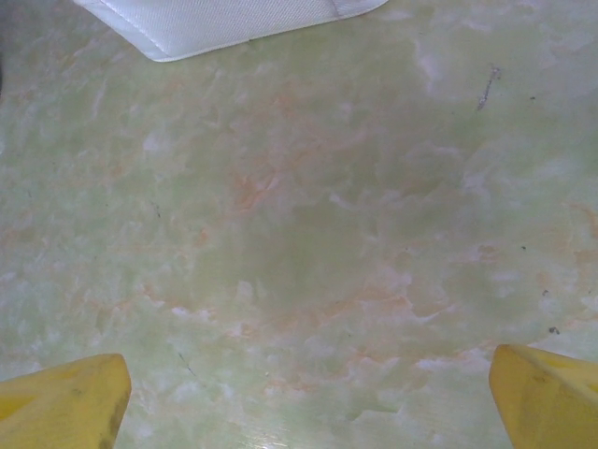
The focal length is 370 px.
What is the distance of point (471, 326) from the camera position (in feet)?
0.620

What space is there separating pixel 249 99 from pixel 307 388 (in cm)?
20.9

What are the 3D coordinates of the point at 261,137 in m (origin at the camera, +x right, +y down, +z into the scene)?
(-0.030, -0.065, 0.268)

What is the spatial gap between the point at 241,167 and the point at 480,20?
0.181 meters

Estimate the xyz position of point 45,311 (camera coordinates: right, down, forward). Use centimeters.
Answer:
(-23.8, 8.0, 33.5)

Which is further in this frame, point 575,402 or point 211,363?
point 211,363

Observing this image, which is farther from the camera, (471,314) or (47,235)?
(47,235)

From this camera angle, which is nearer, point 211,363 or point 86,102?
point 211,363

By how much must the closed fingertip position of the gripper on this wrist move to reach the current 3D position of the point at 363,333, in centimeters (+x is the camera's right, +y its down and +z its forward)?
(3.4, 2.6, 11.9)

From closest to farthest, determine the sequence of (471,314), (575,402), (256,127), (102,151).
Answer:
(575,402)
(471,314)
(256,127)
(102,151)

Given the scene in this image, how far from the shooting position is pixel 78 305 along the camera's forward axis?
317mm

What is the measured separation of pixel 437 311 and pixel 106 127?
13.11 inches

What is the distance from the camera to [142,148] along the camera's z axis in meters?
0.319

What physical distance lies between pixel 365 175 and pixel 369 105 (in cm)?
4.8

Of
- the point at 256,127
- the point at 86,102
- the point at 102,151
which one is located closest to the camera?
the point at 256,127

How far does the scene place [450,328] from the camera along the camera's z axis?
193 millimetres

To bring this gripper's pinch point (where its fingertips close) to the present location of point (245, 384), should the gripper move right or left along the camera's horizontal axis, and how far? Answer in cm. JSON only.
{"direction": "left", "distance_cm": 3.9}

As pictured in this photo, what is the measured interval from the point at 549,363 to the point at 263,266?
0.187 m

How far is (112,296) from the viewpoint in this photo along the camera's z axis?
0.989 ft

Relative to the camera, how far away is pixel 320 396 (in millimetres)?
215

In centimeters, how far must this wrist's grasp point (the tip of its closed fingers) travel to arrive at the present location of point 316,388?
13.9

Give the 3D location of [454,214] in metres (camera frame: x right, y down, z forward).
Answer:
(0.086, -0.006, 0.203)

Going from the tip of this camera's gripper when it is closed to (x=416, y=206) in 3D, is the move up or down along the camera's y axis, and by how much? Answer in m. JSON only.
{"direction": "up", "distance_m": 0.047}

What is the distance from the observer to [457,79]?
8.50 inches

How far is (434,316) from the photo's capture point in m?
0.197

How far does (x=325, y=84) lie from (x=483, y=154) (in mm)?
115

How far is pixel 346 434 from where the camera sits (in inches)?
8.07
